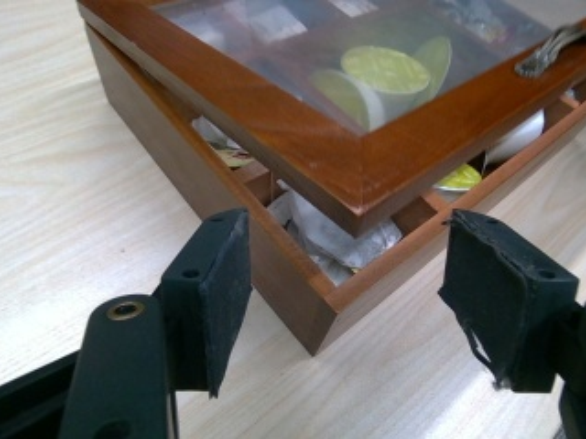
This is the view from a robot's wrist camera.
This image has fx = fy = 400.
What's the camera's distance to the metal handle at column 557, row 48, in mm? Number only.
160
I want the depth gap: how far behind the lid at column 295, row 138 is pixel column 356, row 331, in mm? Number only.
73
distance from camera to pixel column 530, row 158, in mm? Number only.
186
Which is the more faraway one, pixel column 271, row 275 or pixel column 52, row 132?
pixel column 52, row 132
